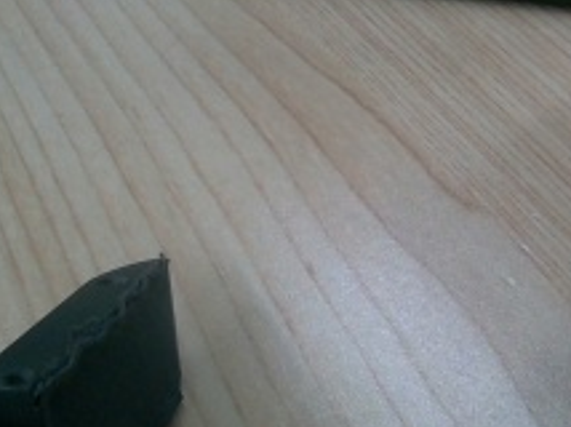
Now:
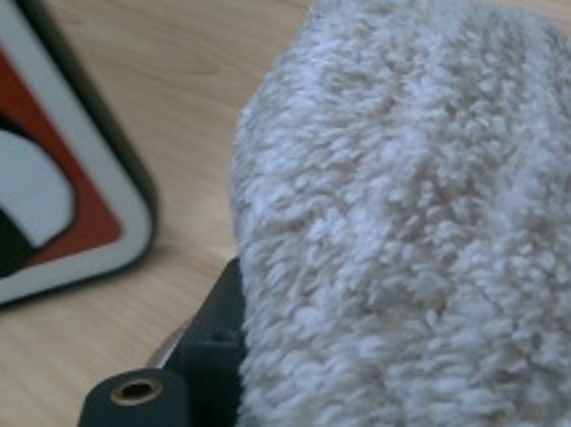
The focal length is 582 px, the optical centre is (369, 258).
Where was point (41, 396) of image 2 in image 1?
[454, 110]
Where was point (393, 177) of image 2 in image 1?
out of view
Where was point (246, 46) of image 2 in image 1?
out of view
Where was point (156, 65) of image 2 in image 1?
out of view
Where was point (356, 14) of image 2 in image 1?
out of view
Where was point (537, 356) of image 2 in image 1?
out of view
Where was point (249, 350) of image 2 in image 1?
out of view
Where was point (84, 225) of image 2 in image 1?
out of view
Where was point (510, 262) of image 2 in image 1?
out of view
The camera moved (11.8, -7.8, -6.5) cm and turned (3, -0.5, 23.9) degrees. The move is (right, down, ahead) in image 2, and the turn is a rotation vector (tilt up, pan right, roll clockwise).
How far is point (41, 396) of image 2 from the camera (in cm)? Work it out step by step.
In image 1: (454, 110)
Lens distortion: small
With the camera's turn undone = (454, 110) rotated by (-3, 0.5, -23.9) degrees = (398, 119)
Parallax in x = 398 - 41 = 357 px
Pixels from centre = 398 - 369 = 29 px
Depth = (focal length · move right - pixels from centre · move ahead) / parallax = (582 · 11.8 - 29 · (-6.5)) / 357 = (6867.6 - (-188.5)) / 357 = 7056.1 / 357 = 19.8 cm
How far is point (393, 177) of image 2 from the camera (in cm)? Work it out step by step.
In image 1: out of view, so can't triangulate
Estimated depth ≈ 7.6 cm
